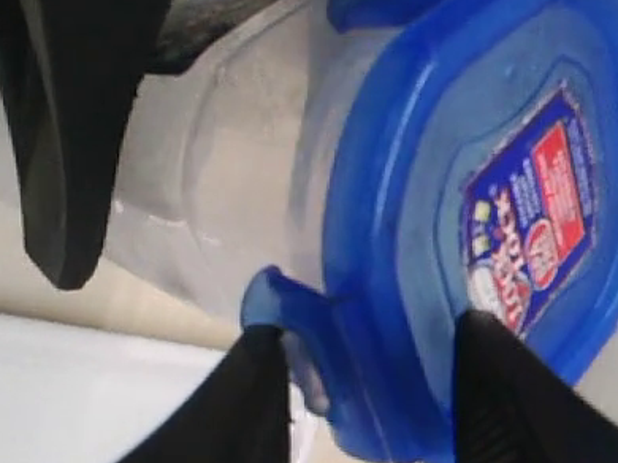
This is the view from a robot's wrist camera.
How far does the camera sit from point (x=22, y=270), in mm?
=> About 258 mm
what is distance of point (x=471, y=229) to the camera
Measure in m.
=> About 0.125 m
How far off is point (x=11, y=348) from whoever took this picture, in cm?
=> About 25.9 cm
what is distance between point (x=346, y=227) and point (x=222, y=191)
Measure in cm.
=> About 2.8 cm
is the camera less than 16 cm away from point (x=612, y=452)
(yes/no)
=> Yes
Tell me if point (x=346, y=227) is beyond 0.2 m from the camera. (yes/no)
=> No
